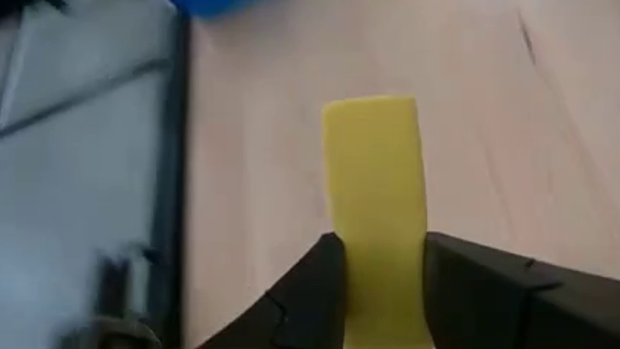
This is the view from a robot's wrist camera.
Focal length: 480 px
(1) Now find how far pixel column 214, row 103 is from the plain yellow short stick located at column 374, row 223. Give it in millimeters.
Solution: 273 millimeters
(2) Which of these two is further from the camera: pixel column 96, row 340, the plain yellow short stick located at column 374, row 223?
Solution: pixel column 96, row 340
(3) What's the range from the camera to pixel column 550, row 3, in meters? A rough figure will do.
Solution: 0.27 meters
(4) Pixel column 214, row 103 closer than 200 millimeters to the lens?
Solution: no
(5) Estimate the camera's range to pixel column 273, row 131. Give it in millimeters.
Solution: 316 millimeters
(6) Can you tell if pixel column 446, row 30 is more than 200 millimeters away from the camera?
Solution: yes
